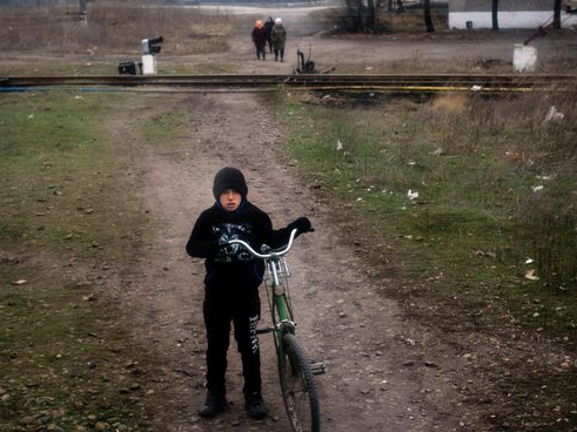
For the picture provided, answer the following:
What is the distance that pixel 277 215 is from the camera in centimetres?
991

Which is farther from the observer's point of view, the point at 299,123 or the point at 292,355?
the point at 299,123

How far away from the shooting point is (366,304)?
23.6ft

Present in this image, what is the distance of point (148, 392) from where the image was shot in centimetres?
560

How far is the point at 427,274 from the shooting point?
782cm

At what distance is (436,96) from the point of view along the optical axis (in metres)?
17.4

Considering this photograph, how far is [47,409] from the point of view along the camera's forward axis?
5272 mm

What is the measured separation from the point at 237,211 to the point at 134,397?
1.75 meters

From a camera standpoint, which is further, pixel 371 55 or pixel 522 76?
pixel 371 55

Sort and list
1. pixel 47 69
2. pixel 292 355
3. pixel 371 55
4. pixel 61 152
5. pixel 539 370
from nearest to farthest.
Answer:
pixel 292 355, pixel 539 370, pixel 61 152, pixel 47 69, pixel 371 55

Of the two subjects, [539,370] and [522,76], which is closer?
[539,370]

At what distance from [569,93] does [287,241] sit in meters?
12.9

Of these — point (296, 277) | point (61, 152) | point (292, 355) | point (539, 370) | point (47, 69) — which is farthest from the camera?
point (47, 69)

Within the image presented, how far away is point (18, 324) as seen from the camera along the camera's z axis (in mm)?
6678

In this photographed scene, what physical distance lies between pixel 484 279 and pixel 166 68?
1905 cm

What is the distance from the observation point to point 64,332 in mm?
6536

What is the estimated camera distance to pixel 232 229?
5.03m

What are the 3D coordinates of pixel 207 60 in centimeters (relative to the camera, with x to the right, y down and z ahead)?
(-327, -629, 2836)

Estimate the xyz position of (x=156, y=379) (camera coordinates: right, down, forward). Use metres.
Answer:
(-1.09, 1.36, 5.81)

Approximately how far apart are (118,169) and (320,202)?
3926 mm

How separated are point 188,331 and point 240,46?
29893 millimetres

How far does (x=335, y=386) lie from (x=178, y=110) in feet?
41.1

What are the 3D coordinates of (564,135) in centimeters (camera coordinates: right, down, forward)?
(506, -148, 1302)
